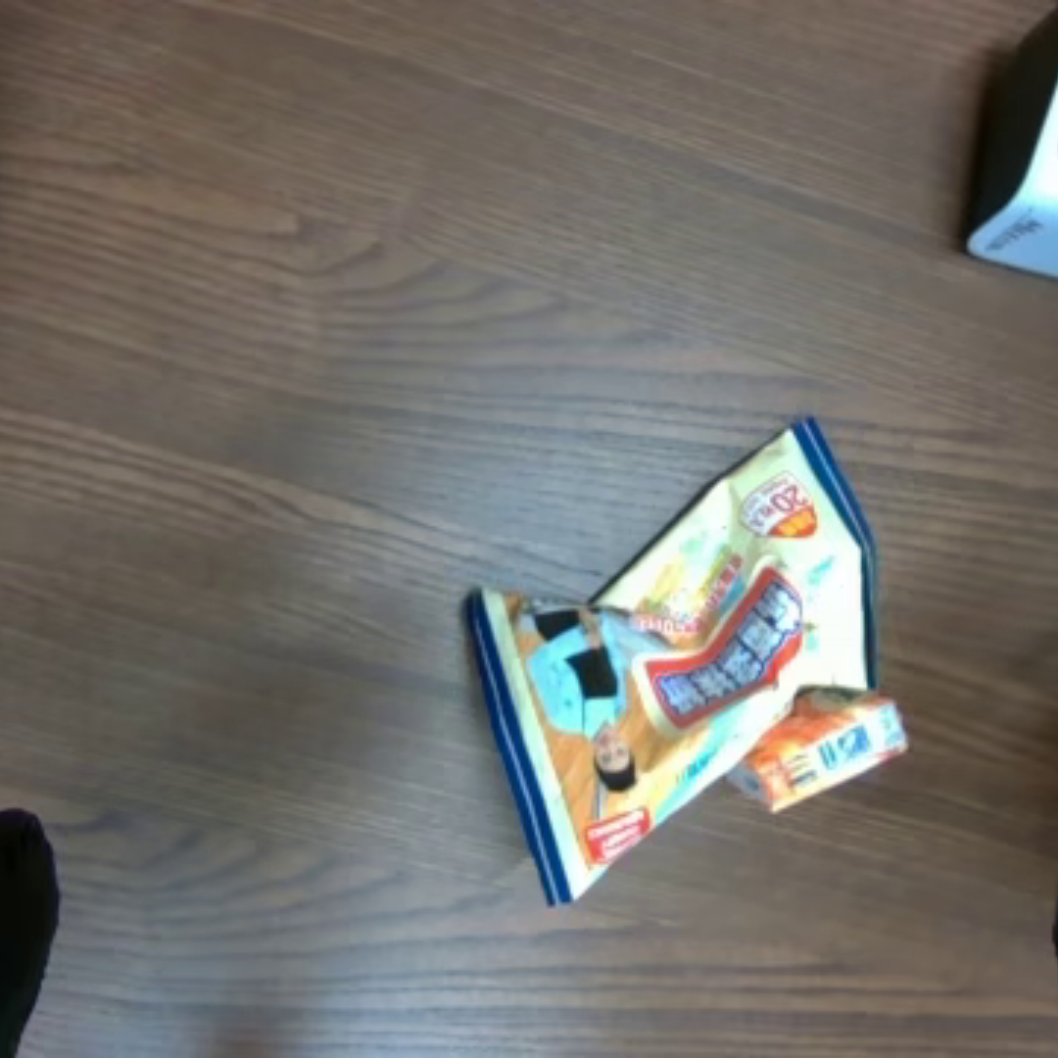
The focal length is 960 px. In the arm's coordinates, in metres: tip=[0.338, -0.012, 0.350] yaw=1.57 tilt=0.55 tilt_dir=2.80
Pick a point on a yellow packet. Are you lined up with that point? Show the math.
Yellow packet: at (645, 680)
Where the gripper would land: (389, 644)
Offset right in the image ≈ 0.109 m
Offset up in the image ≈ -0.013 m
Image right, in the arm's axes = (cos(yaw), sin(yaw)) = (cos(1.57), sin(1.57)) = (0.001, 1.000)
Image up, in the arm's axes = (-sin(yaw), cos(yaw)) = (-1.000, 0.001)
Move = offset right * image right + offset up * image up = 0.109 * (0.001, 1.000) + (-0.013) * (-1.000, 0.001) = (0.013, 0.109) m
Target = tip + move = (0.338, -0.012) + (0.013, 0.109) = (0.351, 0.097) m
Distance to move = sqrt(0.013^2 + 0.109^2) = 0.110 m
Lined up (within 0.02 m)? 0.110 >= 0.02, so no
